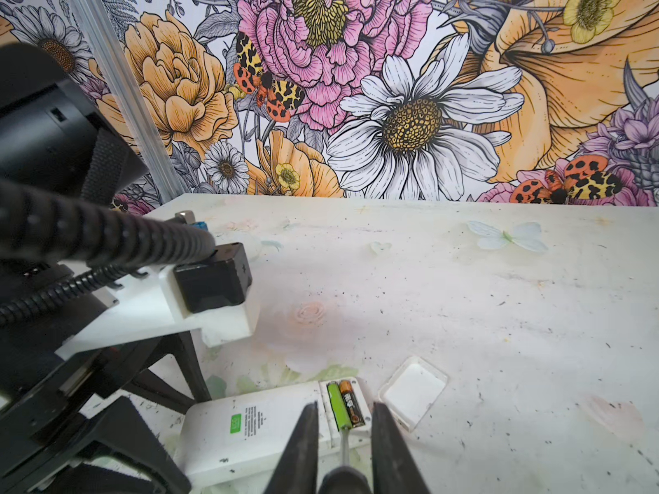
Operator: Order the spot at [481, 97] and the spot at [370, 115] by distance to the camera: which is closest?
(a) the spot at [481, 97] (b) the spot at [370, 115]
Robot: a
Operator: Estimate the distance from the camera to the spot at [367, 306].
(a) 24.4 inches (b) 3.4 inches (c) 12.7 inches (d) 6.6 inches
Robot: c
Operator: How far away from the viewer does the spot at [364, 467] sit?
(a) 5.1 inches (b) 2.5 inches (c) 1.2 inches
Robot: b
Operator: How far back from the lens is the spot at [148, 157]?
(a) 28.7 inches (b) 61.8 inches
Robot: a
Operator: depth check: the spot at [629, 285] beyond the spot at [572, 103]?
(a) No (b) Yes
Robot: a
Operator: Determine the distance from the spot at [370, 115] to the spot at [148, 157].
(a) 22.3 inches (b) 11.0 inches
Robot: a
